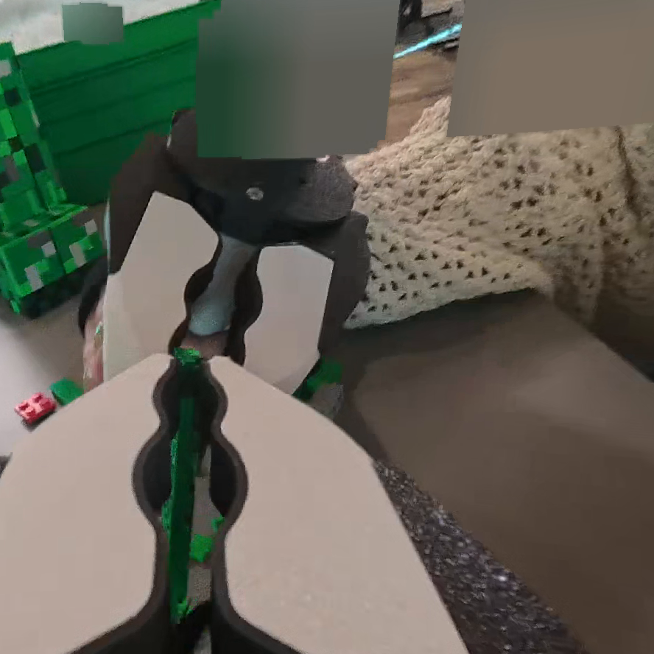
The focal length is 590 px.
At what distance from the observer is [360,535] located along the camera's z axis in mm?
82

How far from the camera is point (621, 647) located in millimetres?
170

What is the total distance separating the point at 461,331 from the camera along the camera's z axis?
0.31 metres

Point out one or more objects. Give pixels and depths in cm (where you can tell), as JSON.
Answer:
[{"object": "green bin", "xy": [113, 111], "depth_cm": 49.5}, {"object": "thin green plate", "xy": [183, 479]}]

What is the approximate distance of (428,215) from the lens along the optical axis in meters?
0.32

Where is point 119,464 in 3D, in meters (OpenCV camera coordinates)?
(-0.033, 0.022, 0.087)

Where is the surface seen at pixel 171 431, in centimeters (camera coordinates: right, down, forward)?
(-3.4, 2.3, 12.1)

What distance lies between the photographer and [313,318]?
0.19 meters

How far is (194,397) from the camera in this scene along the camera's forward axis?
126 millimetres

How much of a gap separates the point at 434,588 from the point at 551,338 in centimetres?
23.5

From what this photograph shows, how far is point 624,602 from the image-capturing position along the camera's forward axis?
0.596ft

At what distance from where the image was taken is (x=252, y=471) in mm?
90
